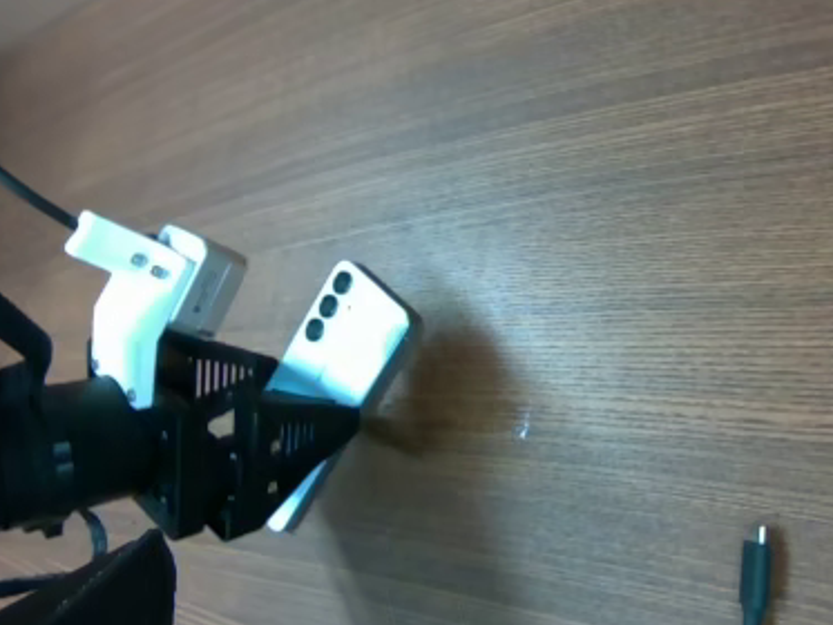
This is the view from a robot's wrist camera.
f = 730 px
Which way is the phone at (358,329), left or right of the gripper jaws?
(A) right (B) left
B
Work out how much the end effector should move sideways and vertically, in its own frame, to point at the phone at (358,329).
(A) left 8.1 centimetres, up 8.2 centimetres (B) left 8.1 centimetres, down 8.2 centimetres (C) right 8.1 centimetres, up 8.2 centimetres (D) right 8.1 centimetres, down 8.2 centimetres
B
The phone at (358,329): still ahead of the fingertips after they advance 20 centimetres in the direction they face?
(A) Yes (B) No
A
